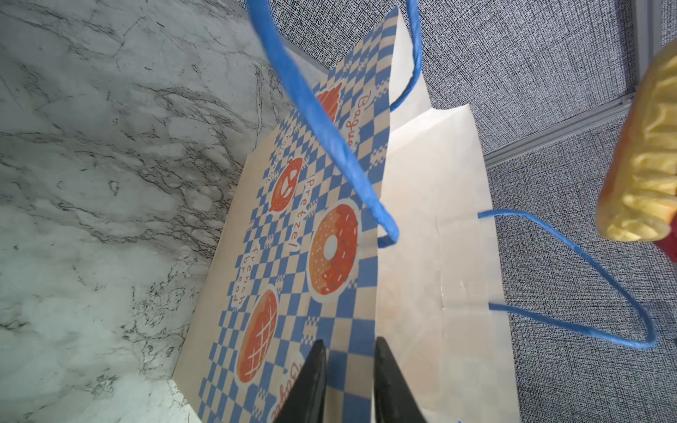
From the lens, the spot at pixel (579, 128) is about 69 cm away.
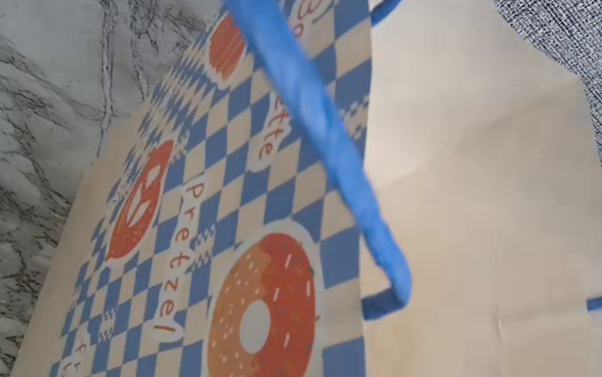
From the lens, the spot at pixel (224, 151) is about 17 cm away.
